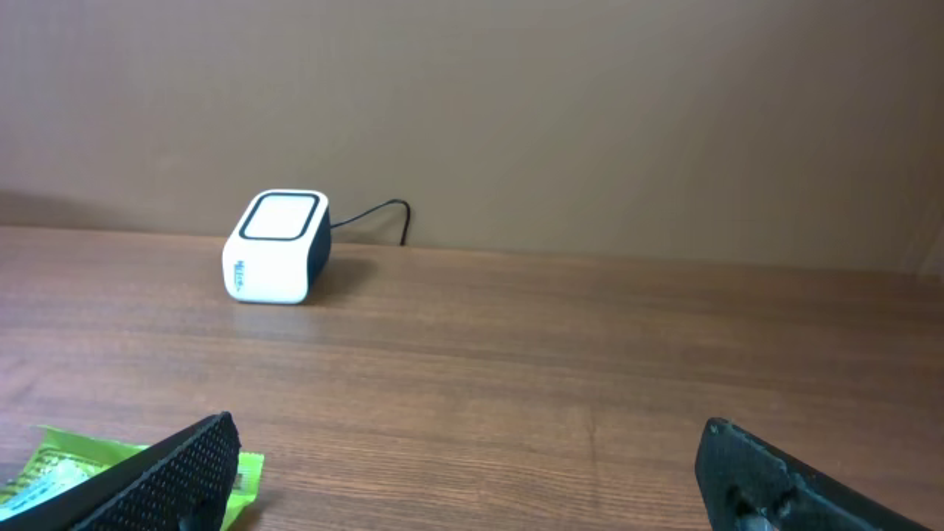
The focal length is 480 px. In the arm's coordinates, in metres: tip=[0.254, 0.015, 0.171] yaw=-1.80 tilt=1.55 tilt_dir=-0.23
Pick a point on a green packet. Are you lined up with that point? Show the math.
Green packet: pixel (74, 456)
Where the gripper would land if it went straight down: below the image
Error right in the image ≈ -0.230 m
Error up in the image ≈ 0.132 m
Image right, in the arm's axes = (cos(yaw), sin(yaw)) = (cos(-1.80), sin(-1.80)) = (-0.227, -0.974)
Image up, in the arm's axes = (-sin(yaw), cos(yaw)) = (0.974, -0.227)
Move = error right * image right + error up * image up = -0.230 * (-0.227, -0.974) + 0.132 * (0.974, -0.227) = (0.181, 0.194) m
New position = tip + move = (0.254, 0.015) + (0.181, 0.194) = (0.435, 0.209) m
Length of the move = sqrt(0.181^2 + 0.194^2) = 0.265 m
Lined up (within 0.02 m)? 0.265 >= 0.02, so no
